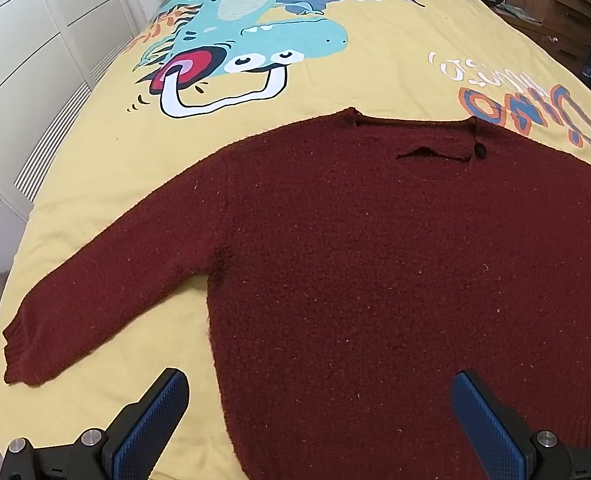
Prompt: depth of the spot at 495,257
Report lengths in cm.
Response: 27.0cm

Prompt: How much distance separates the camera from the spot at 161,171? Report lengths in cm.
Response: 41.0cm

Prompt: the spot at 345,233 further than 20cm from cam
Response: Yep

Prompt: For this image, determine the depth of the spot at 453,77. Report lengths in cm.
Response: 45.4cm

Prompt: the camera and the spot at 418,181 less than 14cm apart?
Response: Nope

